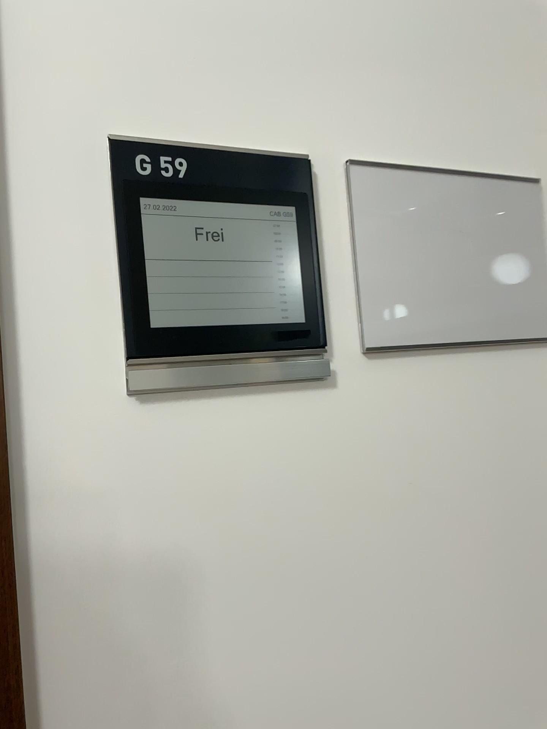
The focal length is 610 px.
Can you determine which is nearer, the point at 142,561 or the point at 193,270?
the point at 142,561

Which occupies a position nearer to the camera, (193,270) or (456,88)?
(193,270)

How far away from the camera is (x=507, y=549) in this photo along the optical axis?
74 cm

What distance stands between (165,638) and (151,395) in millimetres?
217

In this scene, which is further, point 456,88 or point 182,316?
point 456,88

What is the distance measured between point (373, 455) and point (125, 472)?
10.6 inches

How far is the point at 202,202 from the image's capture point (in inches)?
23.2

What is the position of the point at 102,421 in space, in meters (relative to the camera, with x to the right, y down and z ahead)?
(-0.15, 0.06, 0.54)

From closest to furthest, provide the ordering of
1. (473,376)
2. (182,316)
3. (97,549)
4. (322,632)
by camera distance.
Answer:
1. (97,549)
2. (182,316)
3. (322,632)
4. (473,376)

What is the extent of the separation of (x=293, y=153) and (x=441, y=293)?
24cm

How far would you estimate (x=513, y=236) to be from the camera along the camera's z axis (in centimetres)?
79

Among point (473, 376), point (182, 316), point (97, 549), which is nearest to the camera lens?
point (97, 549)

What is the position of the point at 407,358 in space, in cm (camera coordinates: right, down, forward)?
(15, 0, 69)

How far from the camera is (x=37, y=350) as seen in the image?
0.52 m

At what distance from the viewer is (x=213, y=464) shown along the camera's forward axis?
0.58 m

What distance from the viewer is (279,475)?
0.61 meters

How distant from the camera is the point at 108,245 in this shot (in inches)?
21.8

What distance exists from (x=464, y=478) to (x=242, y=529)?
286mm

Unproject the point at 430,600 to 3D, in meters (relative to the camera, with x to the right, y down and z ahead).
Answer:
(0.18, 0.27, 0.68)

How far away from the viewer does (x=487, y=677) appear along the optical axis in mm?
708

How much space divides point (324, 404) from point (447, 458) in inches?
6.9

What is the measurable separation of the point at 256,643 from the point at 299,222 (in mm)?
420

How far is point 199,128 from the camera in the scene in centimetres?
61
